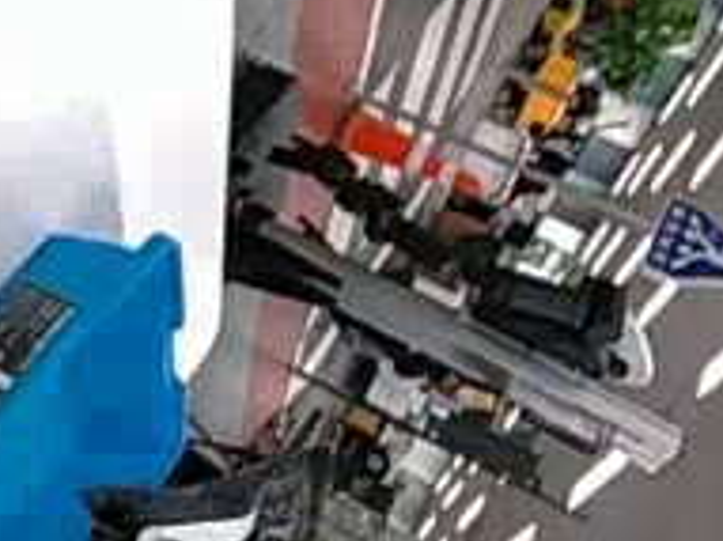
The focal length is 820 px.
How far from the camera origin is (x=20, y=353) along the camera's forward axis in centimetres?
41.0

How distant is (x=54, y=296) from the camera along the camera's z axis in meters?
0.435

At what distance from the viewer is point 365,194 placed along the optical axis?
202.3 cm

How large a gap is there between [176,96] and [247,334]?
12.996 feet

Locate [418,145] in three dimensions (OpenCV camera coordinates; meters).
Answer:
(0.270, -0.648, 4.389)

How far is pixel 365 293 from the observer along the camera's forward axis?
2103 mm

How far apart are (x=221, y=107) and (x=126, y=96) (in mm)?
153

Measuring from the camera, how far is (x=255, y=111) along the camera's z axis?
2.038 m

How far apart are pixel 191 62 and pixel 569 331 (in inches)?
59.75

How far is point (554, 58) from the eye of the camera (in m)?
9.492

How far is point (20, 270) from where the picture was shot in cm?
45.7

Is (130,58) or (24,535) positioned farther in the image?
(24,535)

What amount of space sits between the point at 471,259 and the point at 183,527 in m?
1.610

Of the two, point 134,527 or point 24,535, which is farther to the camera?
point 24,535

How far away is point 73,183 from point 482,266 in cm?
152.5

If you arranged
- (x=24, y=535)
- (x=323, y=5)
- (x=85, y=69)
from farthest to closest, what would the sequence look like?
1. (x=323, y=5)
2. (x=24, y=535)
3. (x=85, y=69)

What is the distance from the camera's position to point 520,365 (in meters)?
2.046

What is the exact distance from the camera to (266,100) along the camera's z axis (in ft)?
6.800

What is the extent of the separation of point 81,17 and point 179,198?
0.792 feet

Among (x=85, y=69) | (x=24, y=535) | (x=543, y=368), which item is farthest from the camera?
(x=543, y=368)

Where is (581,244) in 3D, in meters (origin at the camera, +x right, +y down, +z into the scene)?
(2.815, -0.338, 11.428)

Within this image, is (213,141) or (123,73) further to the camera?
(213,141)

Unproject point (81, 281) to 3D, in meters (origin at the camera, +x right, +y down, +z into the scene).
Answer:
(-0.158, 0.006, 0.443)
